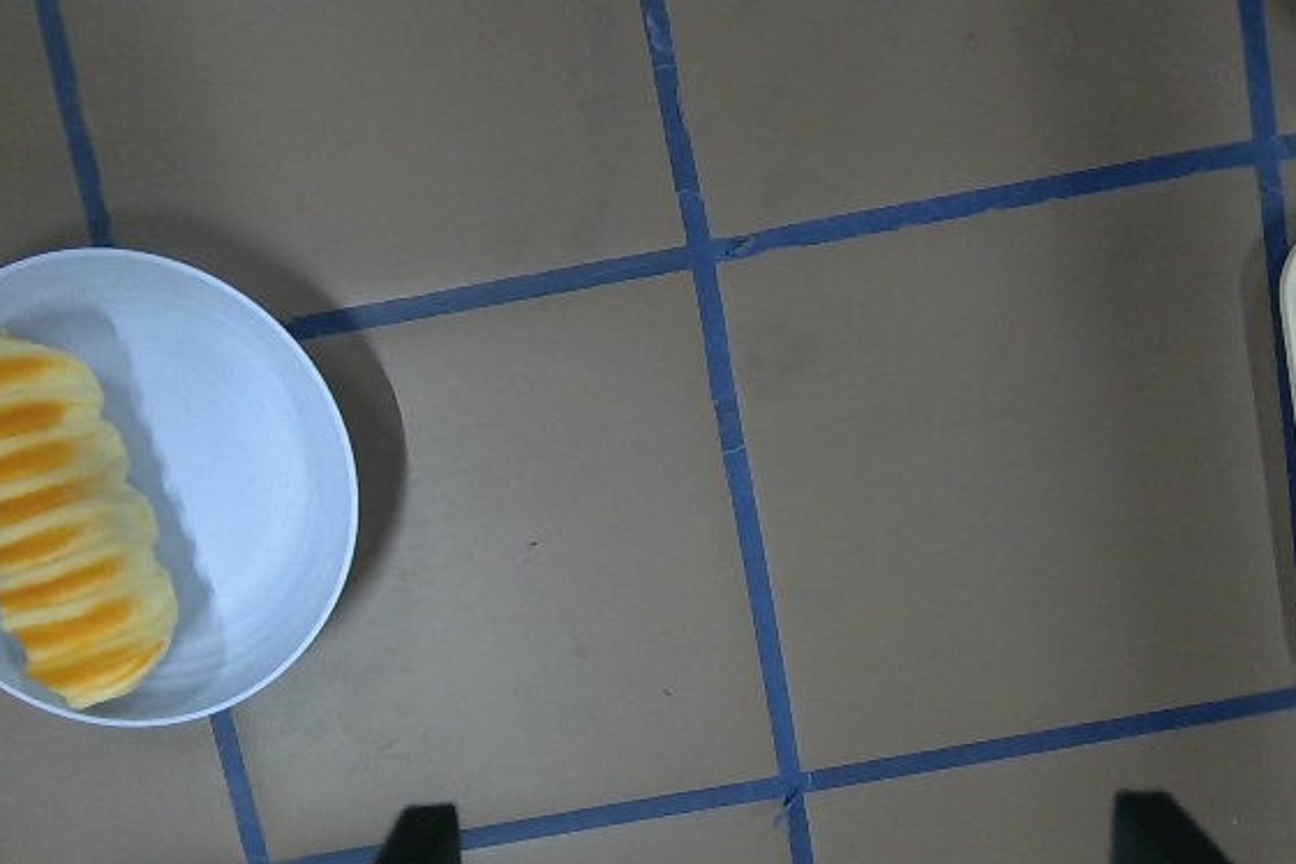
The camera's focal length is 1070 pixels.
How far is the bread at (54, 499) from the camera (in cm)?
43.2
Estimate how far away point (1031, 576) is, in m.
0.470
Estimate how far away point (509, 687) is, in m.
0.478
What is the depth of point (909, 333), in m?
0.455
